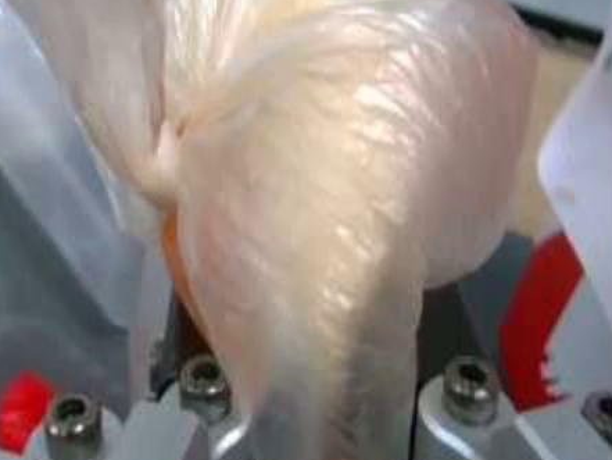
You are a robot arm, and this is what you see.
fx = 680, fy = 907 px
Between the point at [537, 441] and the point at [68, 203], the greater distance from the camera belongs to the point at [68, 203].
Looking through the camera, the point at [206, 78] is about 10.8 centimetres away.
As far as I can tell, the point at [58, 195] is 32.4 centimetres from the camera.
